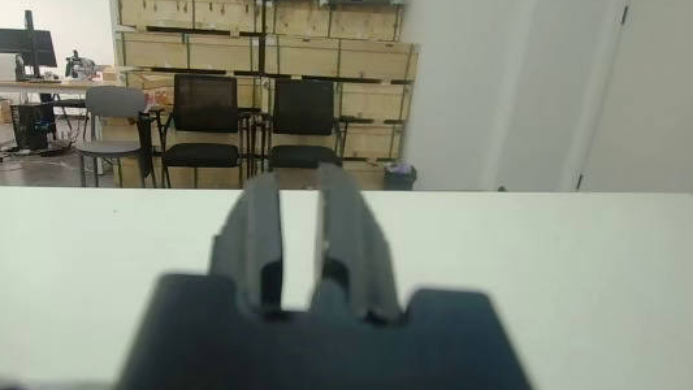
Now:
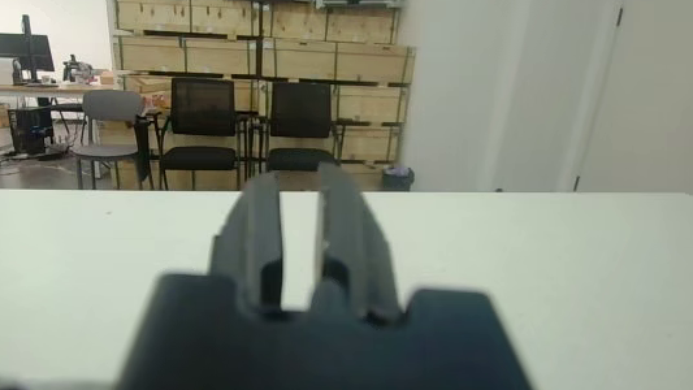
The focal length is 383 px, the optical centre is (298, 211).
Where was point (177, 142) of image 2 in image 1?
[179, 138]
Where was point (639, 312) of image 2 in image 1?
[642, 314]
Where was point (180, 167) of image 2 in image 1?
[182, 163]
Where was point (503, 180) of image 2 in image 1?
[506, 178]
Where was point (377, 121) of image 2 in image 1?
[380, 118]
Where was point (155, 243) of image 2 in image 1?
[160, 242]
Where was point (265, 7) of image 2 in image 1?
[268, 3]
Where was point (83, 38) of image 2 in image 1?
[86, 33]
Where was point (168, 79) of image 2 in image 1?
[171, 76]
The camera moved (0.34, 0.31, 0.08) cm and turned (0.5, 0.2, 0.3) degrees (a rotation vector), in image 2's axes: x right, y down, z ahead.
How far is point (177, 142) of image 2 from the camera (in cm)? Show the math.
In image 1: (179, 138)
Lens distortion: small
Without the rotation = (179, 138) rotated by (-0.5, -0.2, -0.3) degrees = (177, 142)
Disparity in x = 177 - 177 = 0 px, too small to triangulate
Depth by eye ≈ 275.0 cm
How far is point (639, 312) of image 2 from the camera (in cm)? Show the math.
In image 1: (642, 314)
Lens distortion: small
Without the rotation = (642, 314) rotated by (-0.5, -0.2, -0.3) degrees = (641, 315)
Disparity in y = 315 - 312 = 3 px, too small to triangulate
Depth by eye ≈ 35.9 cm
